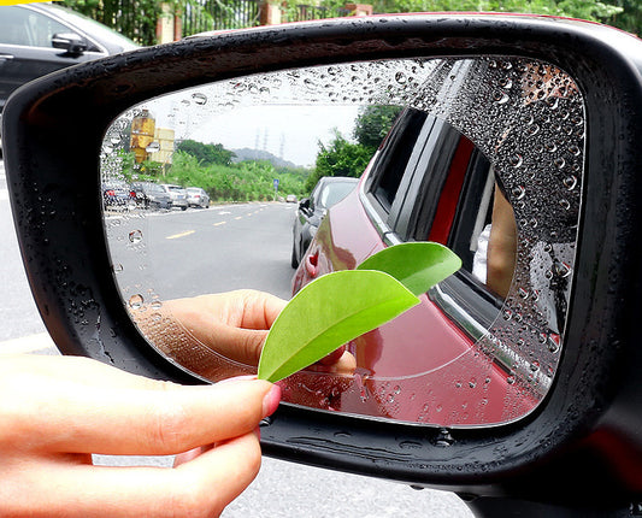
1. Find the distance between the mirror glass near <306, 223> and the camera. A rough figure will do.
38 cm.
2. Find the distance between the point at <175, 316> and the camera. A rough figure will do.
41 cm.
3. Find the distance between the point at <608, 434> and the camera. A rough figure will do.
32 cm.
4. Find the distance between the point at <170, 125> and the camera. A rough figure will do.
39 cm.
5. Find the distance between the point at <522, 348> and the camera. A rough figure will do.
37 cm.
6. Could you tell me how far apart the point at <175, 316> and the mirror glass near <306, 223> really are? A rough figure will do.
7 cm.
